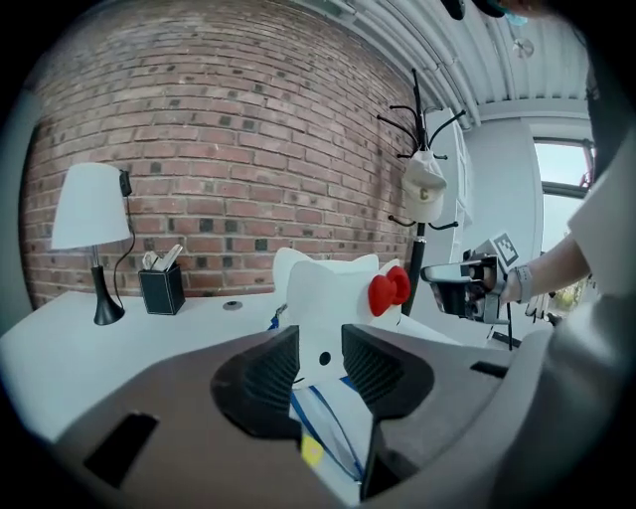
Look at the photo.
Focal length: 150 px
Operator: How much extra distance from the camera does pixel x=196, y=225 have compared with the backpack seen at x=333, y=289?
Robot: Around 21.5 cm.
Operator: Give an estimate of the distance between the backpack seen at x=333, y=289 and pixel x=297, y=201.
Robot: Around 45.0 cm.
Operator: Please compare pixel x=319, y=191 and pixel x=378, y=126 and say which is nearer to the camera.
Robot: Pixel x=319, y=191.
Operator: If you stretched a string from pixel x=378, y=126 straight to pixel x=319, y=191, how long would it be?
Robot: Around 58.6 cm.
Operator: Calculate the distance from pixel x=327, y=295 to pixel x=381, y=196.
Robot: Around 77.0 cm.
Operator: Work out how far pixel x=297, y=201 is from the camera's viewpoint.
Robot: Around 54.0 cm.
Operator: How much distance separates the camera from pixel x=327, y=295?
Robot: Around 17.0 cm.
Operator: Could you tell me how far apart pixel x=196, y=225 and pixel x=317, y=121 really are?
Robot: Around 60.6 cm.
